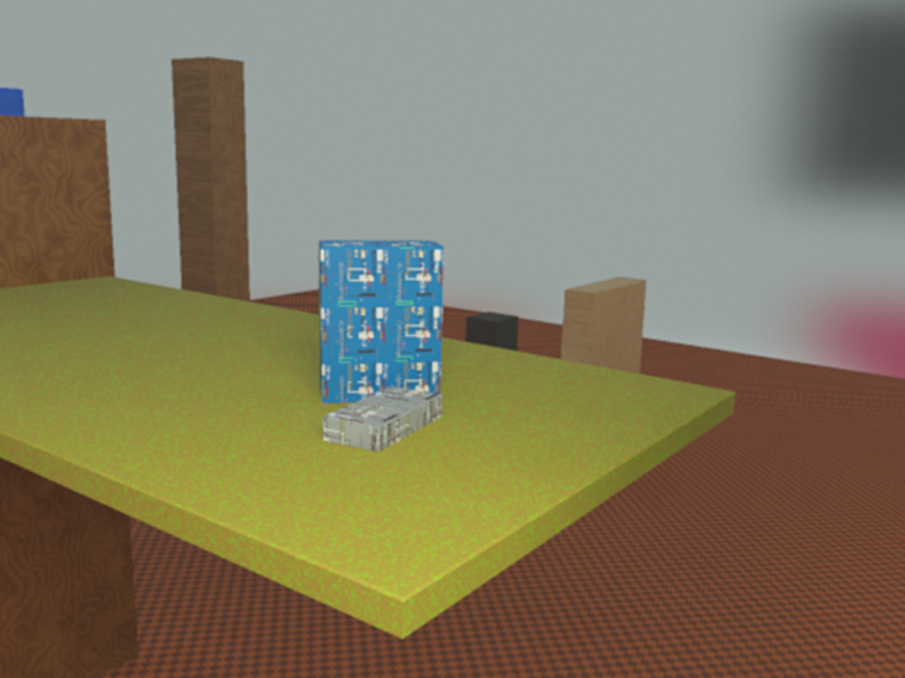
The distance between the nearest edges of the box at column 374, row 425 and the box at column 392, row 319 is 2.4 cm.
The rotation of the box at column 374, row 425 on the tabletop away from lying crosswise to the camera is 63 deg.
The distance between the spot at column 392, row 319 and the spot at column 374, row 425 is 17.6 cm.
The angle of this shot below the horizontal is 13 deg.
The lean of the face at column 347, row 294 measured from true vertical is 0 deg.
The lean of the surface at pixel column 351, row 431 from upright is 0 deg.
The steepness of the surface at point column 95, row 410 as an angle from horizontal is 0 deg.
